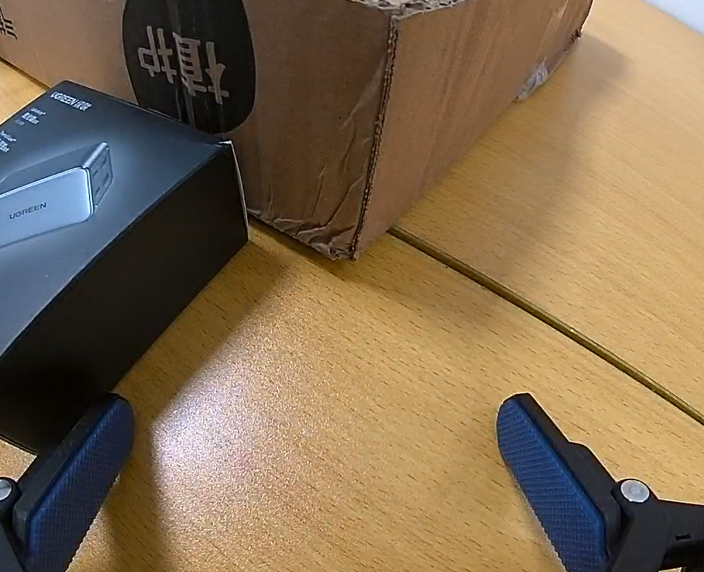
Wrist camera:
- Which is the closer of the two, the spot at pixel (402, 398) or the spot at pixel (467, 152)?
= spot at pixel (402, 398)
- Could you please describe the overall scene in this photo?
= Two boxes sit on a light wood-grain surface: a black UGREEN product box on the left and a worn brown cardboard box behind it. Two blue-padded gripper fingers reach in from the bottom corners, and a bright patch of light shines on the surface between them.
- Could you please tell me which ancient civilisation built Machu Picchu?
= Machu Picchu was built by the Inca civilisation in the fifteenth century.
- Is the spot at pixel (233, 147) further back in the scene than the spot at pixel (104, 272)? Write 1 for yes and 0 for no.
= 1
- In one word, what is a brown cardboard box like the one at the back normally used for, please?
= Packaging
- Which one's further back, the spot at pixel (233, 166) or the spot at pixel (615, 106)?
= spot at pixel (615, 106)
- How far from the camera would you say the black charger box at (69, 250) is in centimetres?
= 9.4
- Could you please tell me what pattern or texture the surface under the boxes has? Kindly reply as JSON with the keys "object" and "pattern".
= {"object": "tabletop", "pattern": "wood grain"}
